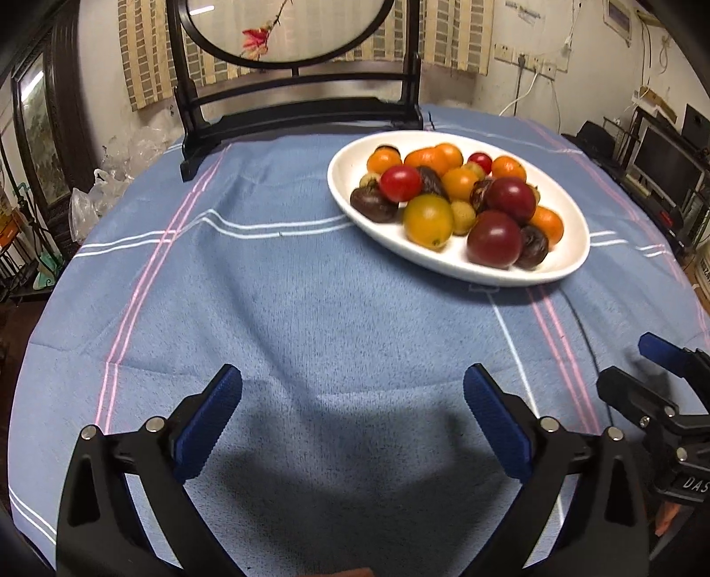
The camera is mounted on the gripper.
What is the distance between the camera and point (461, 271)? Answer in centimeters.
14.9 centimeters.
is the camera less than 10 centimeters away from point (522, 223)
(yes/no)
No.
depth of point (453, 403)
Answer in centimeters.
13.1 centimeters.
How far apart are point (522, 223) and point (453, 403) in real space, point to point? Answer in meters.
0.138 meters.
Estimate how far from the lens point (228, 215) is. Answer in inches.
9.1 inches.
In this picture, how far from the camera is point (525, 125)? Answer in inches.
19.2 inches.
